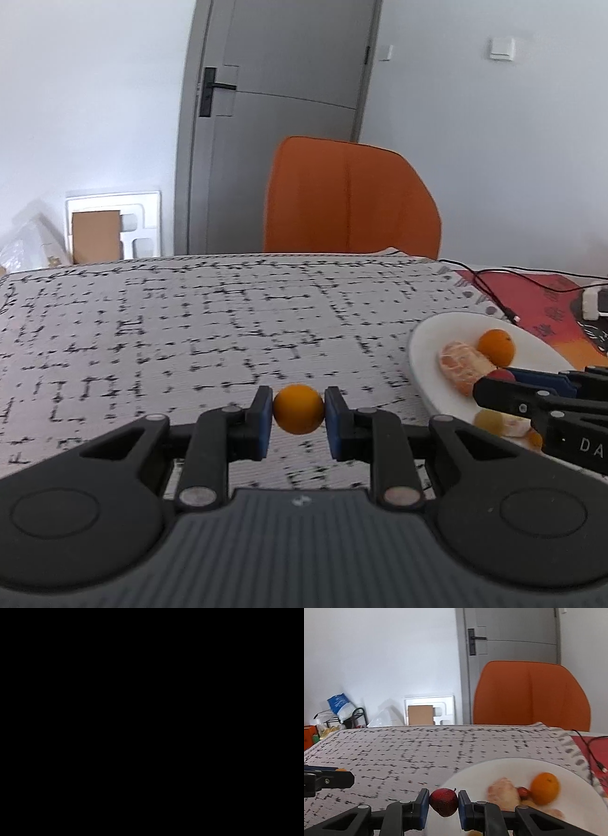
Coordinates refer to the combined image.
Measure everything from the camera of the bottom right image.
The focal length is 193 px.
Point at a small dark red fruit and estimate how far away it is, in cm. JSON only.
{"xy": [444, 801], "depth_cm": 12.4}
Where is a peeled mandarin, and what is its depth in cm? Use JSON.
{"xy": [504, 792], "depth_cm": 21.5}
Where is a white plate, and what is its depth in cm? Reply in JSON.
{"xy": [576, 783], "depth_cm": 20.3}
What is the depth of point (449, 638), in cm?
144.1
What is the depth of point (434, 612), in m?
1.341
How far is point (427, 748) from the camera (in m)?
0.393
